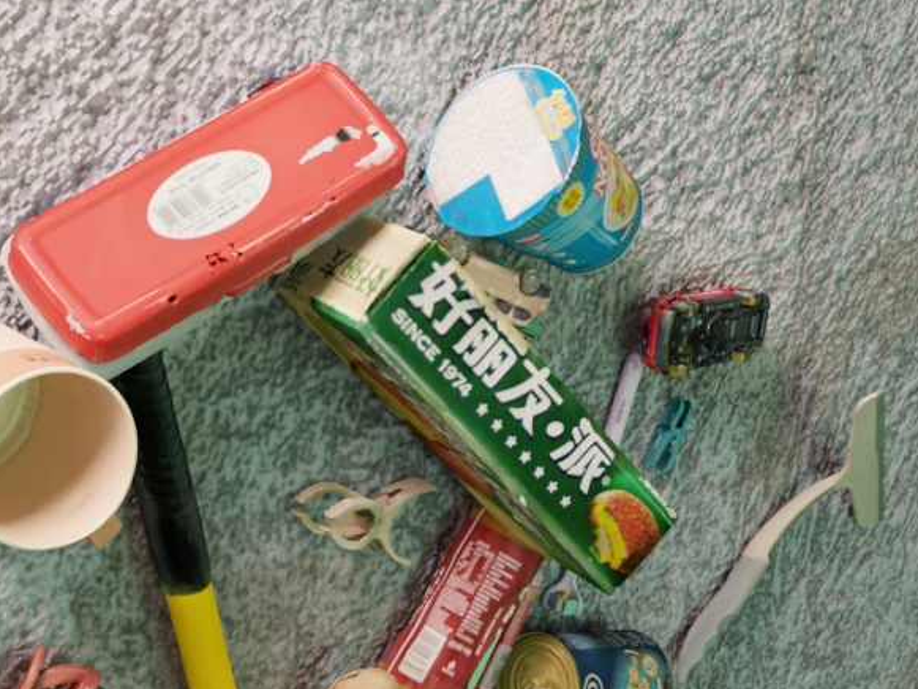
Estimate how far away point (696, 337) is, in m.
0.967
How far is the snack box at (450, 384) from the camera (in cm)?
79.8
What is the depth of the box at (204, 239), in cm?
70.5
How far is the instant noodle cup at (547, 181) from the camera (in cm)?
82.6
